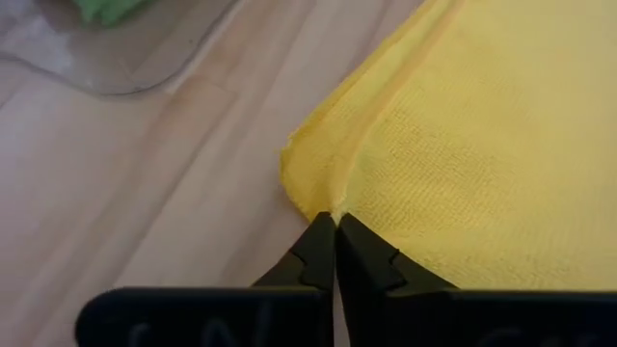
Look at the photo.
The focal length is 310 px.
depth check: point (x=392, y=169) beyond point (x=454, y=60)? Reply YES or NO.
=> NO
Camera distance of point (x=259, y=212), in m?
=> 0.120 m
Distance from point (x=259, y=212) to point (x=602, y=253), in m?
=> 0.132 m
